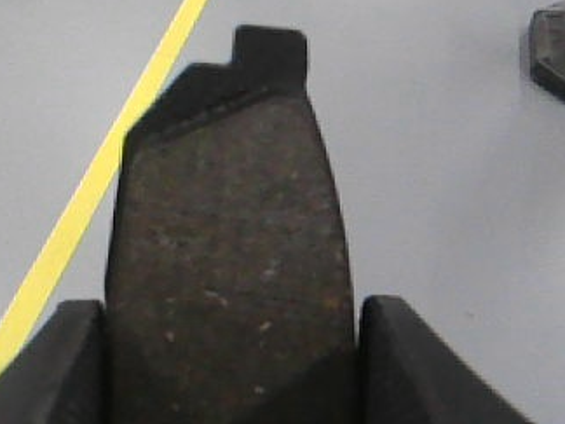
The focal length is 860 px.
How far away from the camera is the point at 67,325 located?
10.5 centimetres

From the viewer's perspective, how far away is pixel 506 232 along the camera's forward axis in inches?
62.49

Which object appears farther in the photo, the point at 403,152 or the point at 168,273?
the point at 403,152

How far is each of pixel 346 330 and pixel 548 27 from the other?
1984mm

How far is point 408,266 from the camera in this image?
1.516 metres

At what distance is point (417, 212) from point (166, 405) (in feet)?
4.970

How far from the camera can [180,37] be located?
1.967 metres

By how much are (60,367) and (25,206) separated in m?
1.526

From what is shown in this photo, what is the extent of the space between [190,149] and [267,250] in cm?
2.3

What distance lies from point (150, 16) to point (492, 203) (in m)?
0.919

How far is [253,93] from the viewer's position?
0.148 m

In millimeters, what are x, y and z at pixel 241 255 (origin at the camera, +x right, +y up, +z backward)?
(-6, -7, -130)

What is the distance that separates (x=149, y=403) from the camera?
4.76 inches

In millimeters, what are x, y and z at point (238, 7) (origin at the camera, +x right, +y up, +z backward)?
(-107, 497, -2070)

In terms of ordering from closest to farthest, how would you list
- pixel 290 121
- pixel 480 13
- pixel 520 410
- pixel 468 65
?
pixel 290 121 → pixel 520 410 → pixel 468 65 → pixel 480 13

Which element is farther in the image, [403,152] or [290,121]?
[403,152]

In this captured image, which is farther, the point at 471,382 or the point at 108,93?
the point at 108,93

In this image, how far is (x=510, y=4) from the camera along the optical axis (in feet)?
7.068

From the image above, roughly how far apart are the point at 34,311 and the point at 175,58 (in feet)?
2.407

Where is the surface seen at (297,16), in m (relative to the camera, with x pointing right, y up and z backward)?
(0.037, 0.471, -2.055)

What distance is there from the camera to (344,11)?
209.1 centimetres

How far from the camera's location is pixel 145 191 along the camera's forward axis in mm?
136

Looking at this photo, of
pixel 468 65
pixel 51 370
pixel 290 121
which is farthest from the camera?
pixel 468 65
